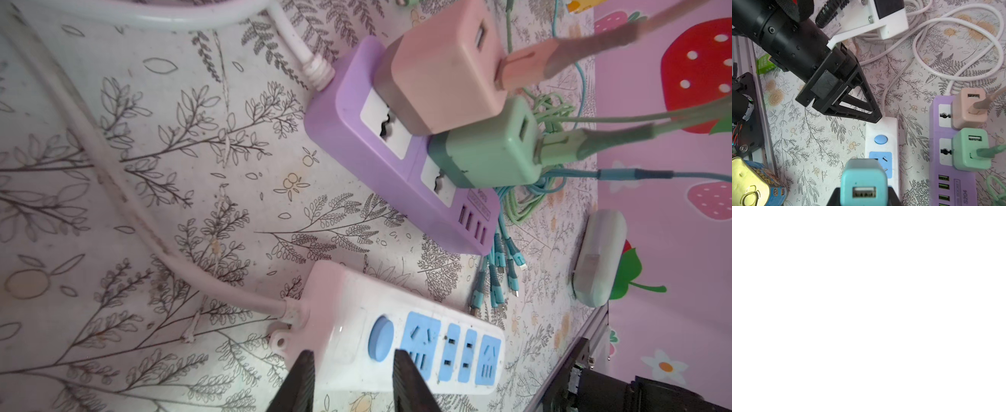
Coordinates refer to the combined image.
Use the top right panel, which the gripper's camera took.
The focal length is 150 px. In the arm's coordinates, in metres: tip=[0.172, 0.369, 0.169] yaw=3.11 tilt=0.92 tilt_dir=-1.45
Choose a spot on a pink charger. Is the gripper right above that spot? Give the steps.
Pink charger: at (968, 111)
Spot straight below the gripper: (862, 197)
Gap right in the picture ≈ 0.111 m
Gap up in the picture ≈ 0.080 m
Picture right, in the arm's axes = (cos(yaw), sin(yaw)) = (cos(3.11), sin(3.11)) = (-1.000, 0.032)
Picture up, in the arm's axes = (-sin(yaw), cos(yaw)) = (-0.032, -1.000)
Move = gap right × picture right + gap up × picture up = 0.111 × (-1.000, 0.032) + 0.080 × (-0.032, -1.000) = (-0.114, -0.076) m
Goal = tip + move = (0.172, 0.369) + (-0.114, -0.076) = (0.058, 0.293) m
Distance to move = √((-0.114)² + (-0.076)²) = 0.137 m
Lined up (within 0.02 m)? 0.137 ≥ 0.02, so no
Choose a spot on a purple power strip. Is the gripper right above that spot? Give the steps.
Purple power strip: at (953, 190)
Spot straight below the gripper: (862, 197)
Gap right in the picture ≈ 0.093 m
Gap up in the picture ≈ 0.002 m
Picture right, in the arm's axes = (cos(yaw), sin(yaw)) = (cos(3.11), sin(3.11)) = (-1.000, 0.032)
Picture up, in the arm's axes = (-sin(yaw), cos(yaw)) = (-0.032, -1.000)
Move = gap right × picture right + gap up × picture up = 0.093 × (-1.000, 0.032) + 0.002 × (-0.032, -1.000) = (-0.093, 0.001) m
Goal = tip + move = (0.172, 0.369) + (-0.093, 0.001) = (0.079, 0.370) m
Distance to move = √((-0.093)² + 0.001²) = 0.093 m
Lined up (within 0.02 m)? 0.093 ≥ 0.02, so no
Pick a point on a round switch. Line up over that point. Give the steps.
Round switch: at (880, 140)
Spot straight below the gripper: (862, 197)
Gap right in the picture ≈ 0.004 m
Gap up in the picture ≈ 0.066 m
Picture right, in the arm's axes = (cos(yaw), sin(yaw)) = (cos(3.11), sin(3.11)) = (-1.000, 0.032)
Picture up, in the arm's axes = (-sin(yaw), cos(yaw)) = (-0.032, -1.000)
Move = gap right × picture right + gap up × picture up = 0.004 × (-1.000, 0.032) + 0.066 × (-0.032, -1.000) = (-0.006, -0.066) m
Goal = tip + move = (0.172, 0.369) + (-0.006, -0.066) = (0.166, 0.303) m
Distance to move = √((-0.006)² + (-0.066)²) = 0.066 m
Lined up before moving (within 0.02 m)? 0.066 ≥ 0.02, so no
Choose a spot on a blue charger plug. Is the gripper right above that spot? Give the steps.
Blue charger plug: at (862, 180)
Spot straight below the gripper: (862, 197)
Gap right in the picture ≈ 0.004 m
Gap up in the picture ≈ 0.009 m
Picture right, in the arm's axes = (cos(yaw), sin(yaw)) = (cos(3.11), sin(3.11)) = (-1.000, 0.032)
Picture up, in the arm's axes = (-sin(yaw), cos(yaw)) = (-0.032, -1.000)
Move = gap right × picture right + gap up × picture up = 0.004 × (-1.000, 0.032) + 0.009 × (-0.032, -1.000) = (-0.004, -0.009) m
Goal = tip + move = (0.172, 0.369) + (-0.004, -0.009) = (0.168, 0.360) m
Distance to move = √((-0.004)² + (-0.009)²) = 0.010 m
Lined up (within 0.02 m)? 0.010 < 0.02, so yes
